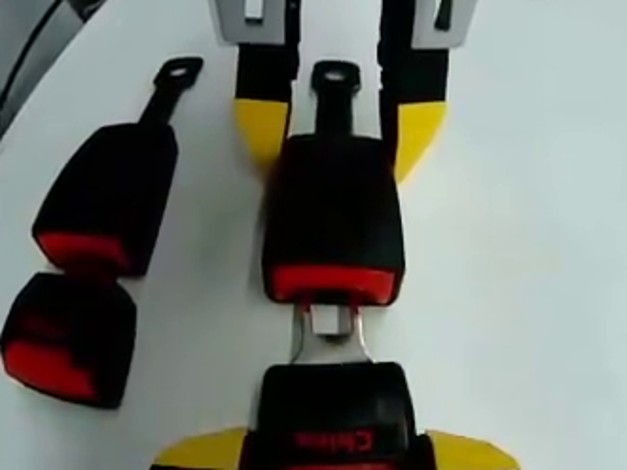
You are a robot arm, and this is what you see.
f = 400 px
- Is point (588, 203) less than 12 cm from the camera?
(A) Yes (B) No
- (B)
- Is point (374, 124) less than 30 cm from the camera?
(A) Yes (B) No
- (A)
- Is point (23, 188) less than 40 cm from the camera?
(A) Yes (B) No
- (A)
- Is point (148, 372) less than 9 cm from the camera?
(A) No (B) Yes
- (A)
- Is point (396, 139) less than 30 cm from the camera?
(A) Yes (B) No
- (A)
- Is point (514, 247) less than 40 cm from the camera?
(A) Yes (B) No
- (A)
